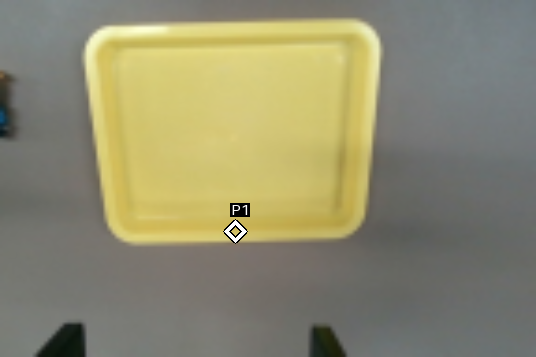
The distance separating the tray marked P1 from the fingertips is 13.5 in.
